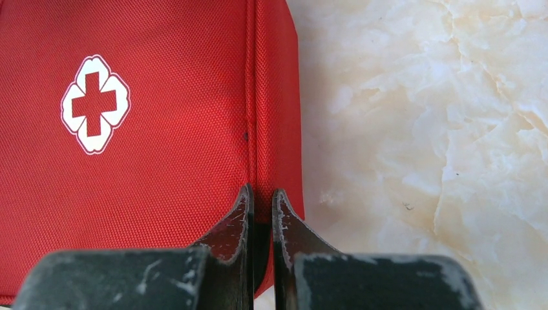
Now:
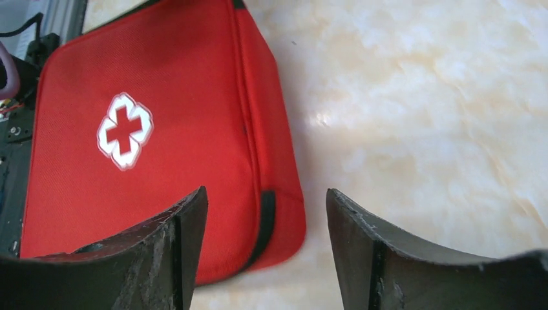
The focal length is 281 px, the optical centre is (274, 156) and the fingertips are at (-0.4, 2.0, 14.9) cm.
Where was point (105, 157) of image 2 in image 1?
[68, 133]
